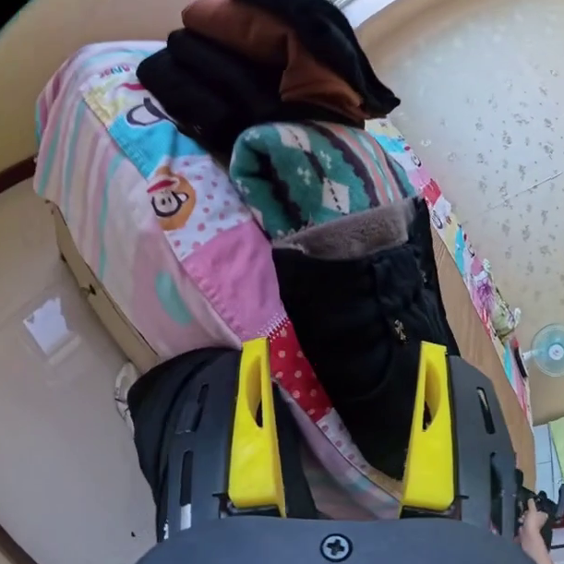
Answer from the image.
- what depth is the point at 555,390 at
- About 131.9 cm from the camera.
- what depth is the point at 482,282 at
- About 120.1 cm from the camera.
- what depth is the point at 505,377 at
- About 91.8 cm from the camera.
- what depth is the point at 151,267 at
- About 30.5 cm from the camera.
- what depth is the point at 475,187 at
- About 141.6 cm from the camera.
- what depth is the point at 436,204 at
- About 129.4 cm from the camera.
